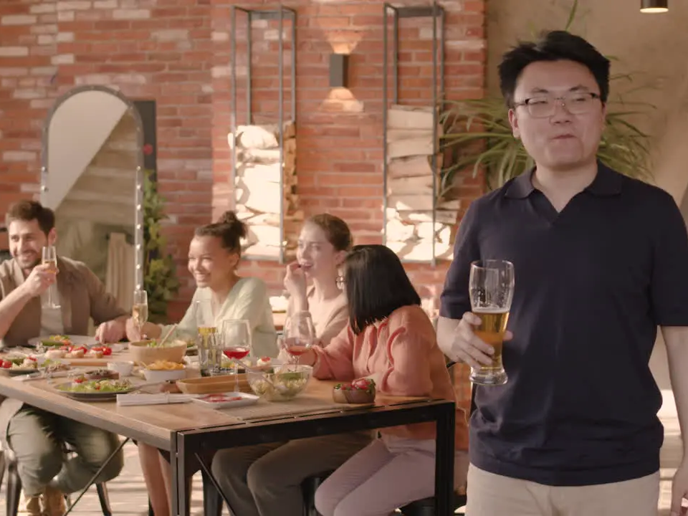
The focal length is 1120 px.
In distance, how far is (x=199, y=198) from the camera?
758cm

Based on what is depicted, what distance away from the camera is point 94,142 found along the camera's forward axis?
6.60 meters

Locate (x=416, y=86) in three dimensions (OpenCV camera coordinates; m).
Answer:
(0.39, -0.92, 5.96)

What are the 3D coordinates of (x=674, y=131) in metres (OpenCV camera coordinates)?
(1.80, -0.69, 6.06)

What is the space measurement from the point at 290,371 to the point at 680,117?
3809 mm

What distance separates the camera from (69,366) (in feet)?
11.7

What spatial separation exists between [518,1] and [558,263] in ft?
15.2

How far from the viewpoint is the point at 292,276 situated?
4.11 metres

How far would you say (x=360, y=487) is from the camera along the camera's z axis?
120 inches

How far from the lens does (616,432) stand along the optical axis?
6.06 ft

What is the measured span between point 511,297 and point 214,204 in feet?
14.9

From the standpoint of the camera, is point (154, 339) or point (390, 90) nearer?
point (154, 339)

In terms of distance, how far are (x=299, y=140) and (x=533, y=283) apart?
14.2 feet

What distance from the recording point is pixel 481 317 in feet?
6.09

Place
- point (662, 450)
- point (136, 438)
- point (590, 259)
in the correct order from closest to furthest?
point (590, 259)
point (136, 438)
point (662, 450)

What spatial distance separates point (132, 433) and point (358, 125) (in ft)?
11.5

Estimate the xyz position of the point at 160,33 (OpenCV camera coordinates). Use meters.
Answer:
(-1.23, -1.51, 7.57)

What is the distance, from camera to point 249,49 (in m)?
6.12

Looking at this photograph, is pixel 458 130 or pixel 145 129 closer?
pixel 458 130

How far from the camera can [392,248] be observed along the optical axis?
19.6ft

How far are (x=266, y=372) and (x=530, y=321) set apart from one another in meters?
1.30

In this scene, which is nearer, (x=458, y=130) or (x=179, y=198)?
(x=458, y=130)

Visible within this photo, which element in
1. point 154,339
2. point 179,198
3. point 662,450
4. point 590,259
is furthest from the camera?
point 179,198
